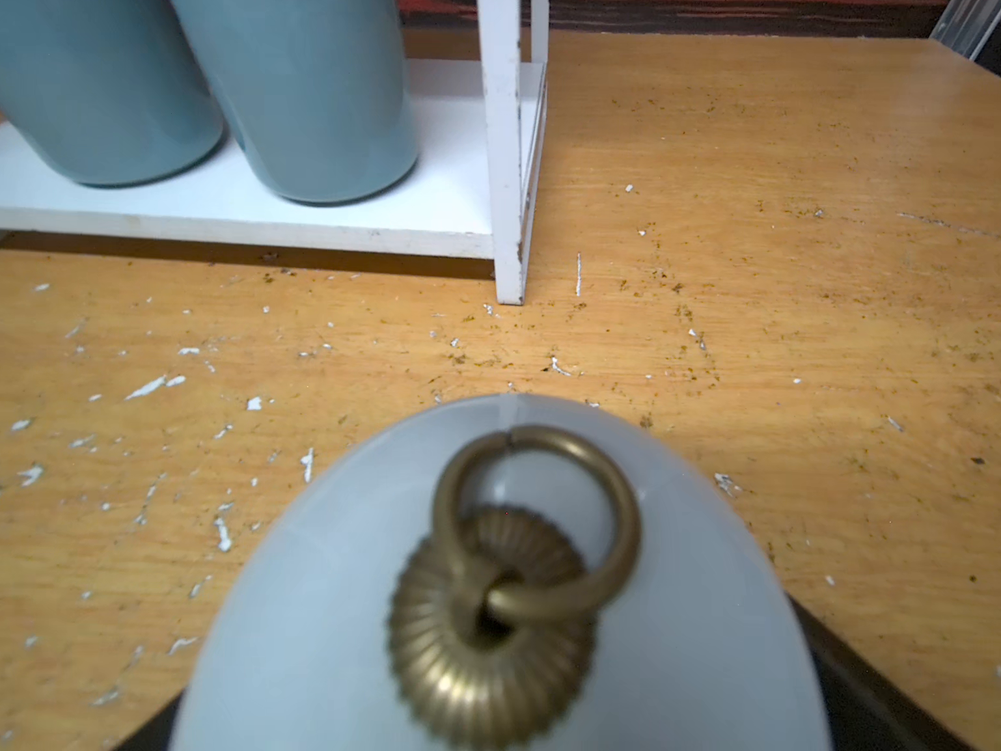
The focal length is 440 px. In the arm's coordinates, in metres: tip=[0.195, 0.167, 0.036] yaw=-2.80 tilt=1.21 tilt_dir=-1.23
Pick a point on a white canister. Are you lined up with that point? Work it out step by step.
White canister: pixel (330, 612)
Where the gripper would land if lowered vertically: (525, 646)
Error right in the picture ≈ -0.025 m
Error up in the picture ≈ -0.012 m (as if seen from straight overhead; perspective puts the point's pixel above the landing spot)
Picture right, in the arm's axes = (cos(yaw), sin(yaw)) = (cos(-2.80), sin(-2.80)) = (-0.942, -0.335)
Picture up, in the arm's axes = (-sin(yaw), cos(yaw)) = (0.335, -0.942)
Move = error right · picture right + error up · picture up = -0.025 · (-0.942, -0.335) + (-0.012) · (0.335, -0.942) = (0.020, 0.020) m
Goal = tip + move = (0.195, 0.167) + (0.020, 0.020) = (0.215, 0.187) m
Distance to move = √(0.020² + 0.020²) = 0.028 m
Lined up (within 0.02 m)? 0.028 ≥ 0.02, so no
